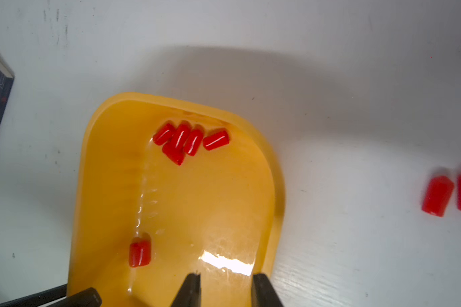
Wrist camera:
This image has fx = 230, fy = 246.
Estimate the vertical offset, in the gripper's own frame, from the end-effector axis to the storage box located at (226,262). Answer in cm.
For the arm to point straight at the storage box located at (226,262), its up/down shift in the gripper's frame is 8.2 centimeters down.
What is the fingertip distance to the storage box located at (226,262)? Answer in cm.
Around 11.5 centimeters to the storage box located at (226,262).
